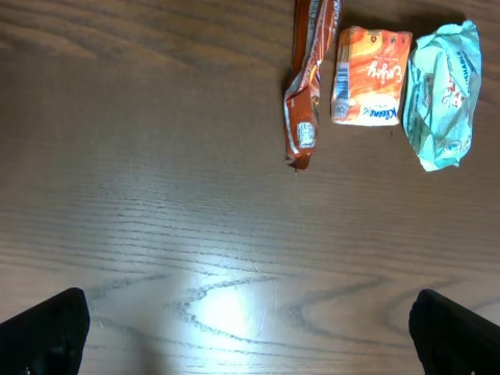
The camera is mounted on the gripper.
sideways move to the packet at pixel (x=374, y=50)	Right: 9.6 centimeters.
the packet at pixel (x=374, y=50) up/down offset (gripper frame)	Up: 5.4 centimeters.
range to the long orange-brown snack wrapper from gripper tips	21.8 centimeters.
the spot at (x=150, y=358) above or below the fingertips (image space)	Below.
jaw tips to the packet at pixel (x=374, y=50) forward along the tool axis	20.6 centimeters.
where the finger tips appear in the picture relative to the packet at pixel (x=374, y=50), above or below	Below.
